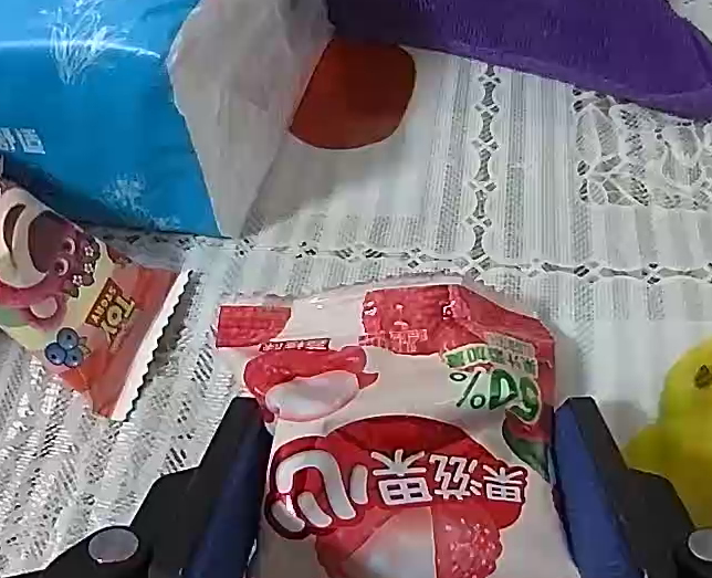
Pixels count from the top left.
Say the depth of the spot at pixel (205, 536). Roughly 82 mm.
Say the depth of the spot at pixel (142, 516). Roughly 84 mm.
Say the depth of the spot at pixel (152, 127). Roughly 137 mm.
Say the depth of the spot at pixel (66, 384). Roughly 143 mm.
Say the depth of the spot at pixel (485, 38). Roughly 187 mm.
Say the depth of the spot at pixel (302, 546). Roughly 98 mm.
